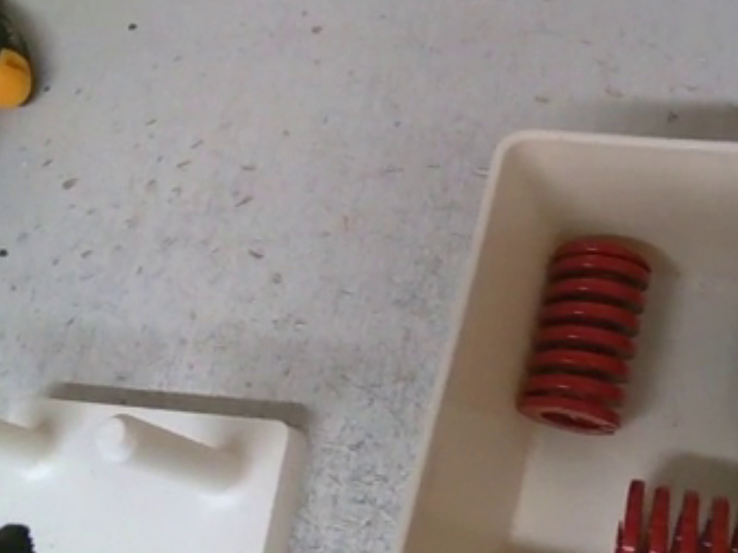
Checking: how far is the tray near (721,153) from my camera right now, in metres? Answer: ~0.205 m
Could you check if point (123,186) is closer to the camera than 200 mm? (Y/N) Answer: N
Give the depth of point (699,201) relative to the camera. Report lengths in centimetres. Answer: ~22.5 cm
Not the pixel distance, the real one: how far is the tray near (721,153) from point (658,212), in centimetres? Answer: ~3.3 cm
